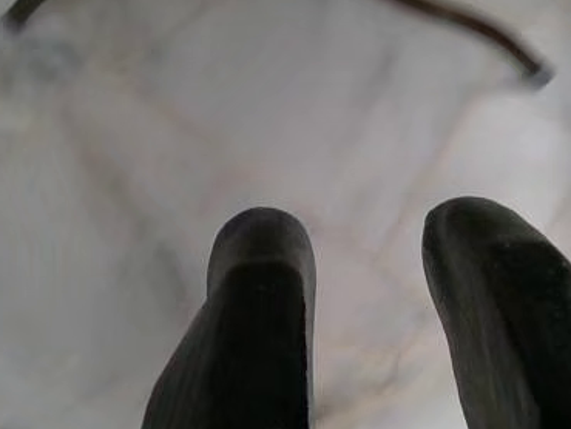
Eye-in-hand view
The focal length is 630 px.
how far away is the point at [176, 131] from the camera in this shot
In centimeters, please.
approx. 73cm
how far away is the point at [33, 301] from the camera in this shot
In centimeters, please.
approx. 68cm
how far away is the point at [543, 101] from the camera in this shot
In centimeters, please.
approx. 76cm
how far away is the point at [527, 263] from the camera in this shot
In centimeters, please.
approx. 7cm
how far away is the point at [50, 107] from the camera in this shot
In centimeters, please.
approx. 73cm
